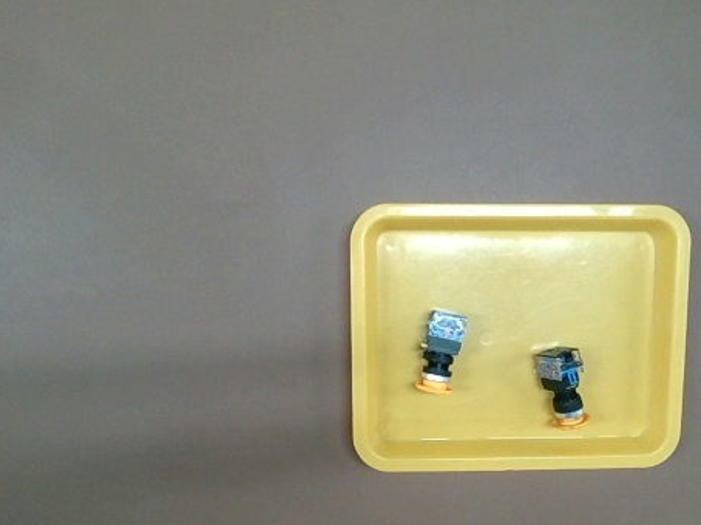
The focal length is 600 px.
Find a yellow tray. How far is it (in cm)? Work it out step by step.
Pixel: (590, 278)
Endpoints: (352, 337), (684, 337)
Size in pixels = 684 - 352 = 332 px
Physical size ~ 32.8 cm
Distance from the camera = focal length * physical size / size in pixels = 600 * 32.8 / 332 = 59.3 cm
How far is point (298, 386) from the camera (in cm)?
61.0
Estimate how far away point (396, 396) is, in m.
0.62
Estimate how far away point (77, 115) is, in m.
0.57
